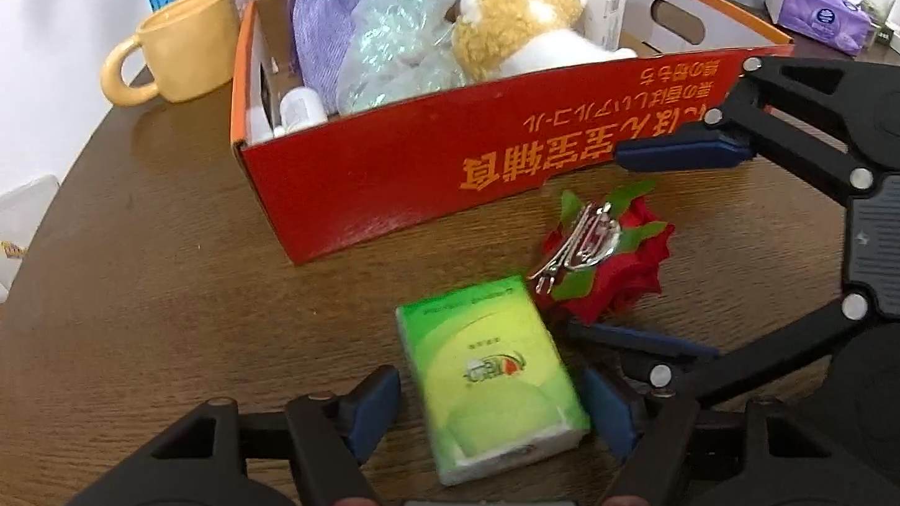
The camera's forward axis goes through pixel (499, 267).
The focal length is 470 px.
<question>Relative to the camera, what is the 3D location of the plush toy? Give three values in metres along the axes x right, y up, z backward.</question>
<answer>0.020, 0.129, -0.229</answer>
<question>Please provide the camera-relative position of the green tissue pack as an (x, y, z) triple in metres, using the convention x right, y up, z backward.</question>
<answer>0.001, -0.037, -0.145</answer>
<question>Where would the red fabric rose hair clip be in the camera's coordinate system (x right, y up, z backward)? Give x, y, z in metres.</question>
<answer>0.040, 0.002, -0.162</answer>
